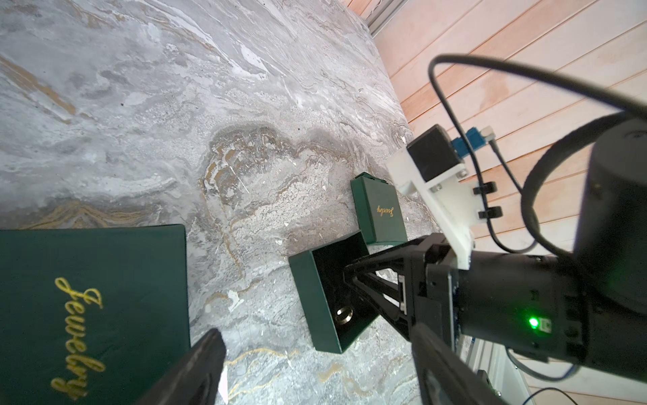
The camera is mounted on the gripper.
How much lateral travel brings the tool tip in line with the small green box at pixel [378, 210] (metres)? 0.080 to the right
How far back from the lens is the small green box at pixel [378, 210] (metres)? 0.300
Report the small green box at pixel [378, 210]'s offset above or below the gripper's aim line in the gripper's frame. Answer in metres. 0.051 down
